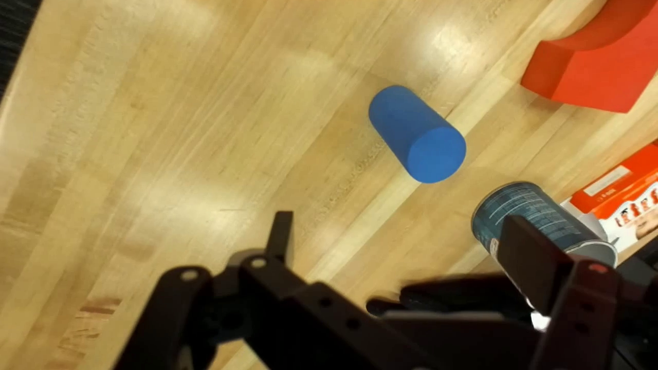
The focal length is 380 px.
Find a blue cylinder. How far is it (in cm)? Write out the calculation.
Position in the image: (418, 136)
Endpoints: (394, 154), (436, 112)
Apparent size = √((436 − 394)² + (154 − 112)²) = 59 px
True size ≈ 3.5 cm
Depth = focal length × true size ÷ apparent size = 380 × 3.5 ÷ 59 = 22.5 cm
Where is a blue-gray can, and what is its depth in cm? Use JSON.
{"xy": [540, 210], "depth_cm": 30.9}
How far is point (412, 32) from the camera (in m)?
0.257
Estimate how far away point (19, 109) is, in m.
0.239
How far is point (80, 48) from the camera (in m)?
0.227
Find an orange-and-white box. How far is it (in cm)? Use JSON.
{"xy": [622, 195], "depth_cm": 34.3}
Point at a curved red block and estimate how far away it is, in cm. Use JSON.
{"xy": [601, 72], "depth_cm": 25.6}
